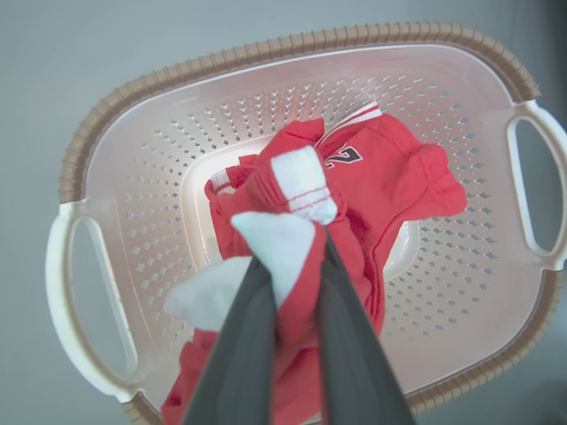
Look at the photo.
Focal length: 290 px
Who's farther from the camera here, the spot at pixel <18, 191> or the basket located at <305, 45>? The spot at pixel <18, 191> is further away.
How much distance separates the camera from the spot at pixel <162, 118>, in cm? Roughly 19.4 cm.
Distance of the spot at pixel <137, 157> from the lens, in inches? The depth is 7.9 in.
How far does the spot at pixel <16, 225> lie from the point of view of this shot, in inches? Maybe 13.4 in.
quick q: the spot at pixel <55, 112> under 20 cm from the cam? No.
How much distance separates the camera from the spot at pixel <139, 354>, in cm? Somewhere near 18.2 cm.
